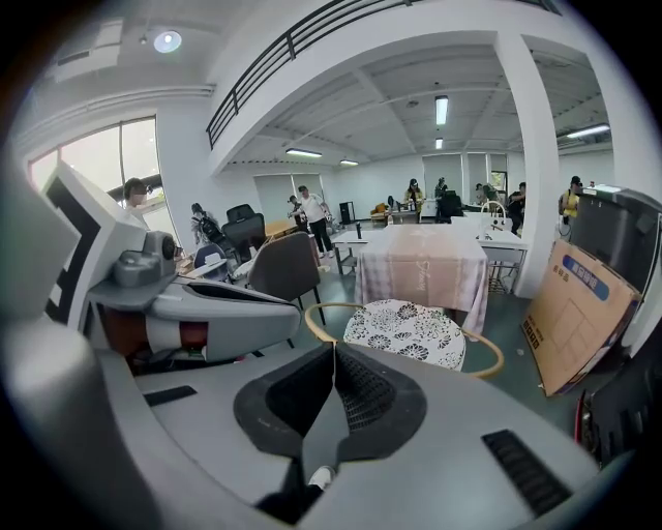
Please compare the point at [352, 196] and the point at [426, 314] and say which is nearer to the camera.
The point at [426, 314] is nearer.

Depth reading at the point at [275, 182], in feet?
I'd estimate 14.2 feet.

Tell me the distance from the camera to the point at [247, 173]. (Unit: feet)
Somewhere near 11.8 feet.

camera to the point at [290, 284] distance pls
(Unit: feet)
2.9 feet or so.

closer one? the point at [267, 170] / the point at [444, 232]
I'd say the point at [444, 232].

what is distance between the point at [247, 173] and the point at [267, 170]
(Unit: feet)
approx 2.1 feet

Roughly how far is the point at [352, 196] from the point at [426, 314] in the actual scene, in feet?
Just about 20.1 feet.

